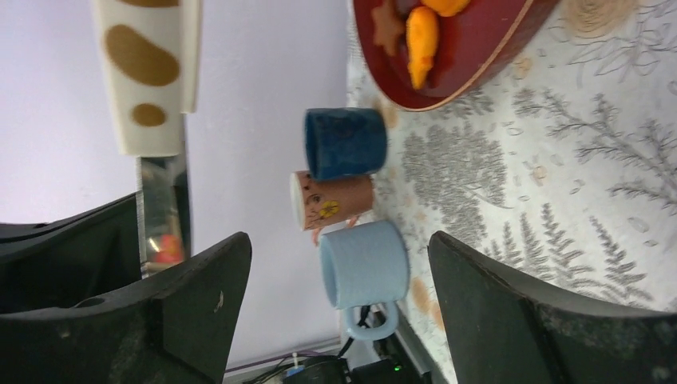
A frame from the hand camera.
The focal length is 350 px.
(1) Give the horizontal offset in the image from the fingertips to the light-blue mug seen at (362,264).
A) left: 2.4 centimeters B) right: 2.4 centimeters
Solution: B
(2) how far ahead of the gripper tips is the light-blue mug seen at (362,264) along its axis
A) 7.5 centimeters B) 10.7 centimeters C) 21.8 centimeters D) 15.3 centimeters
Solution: B
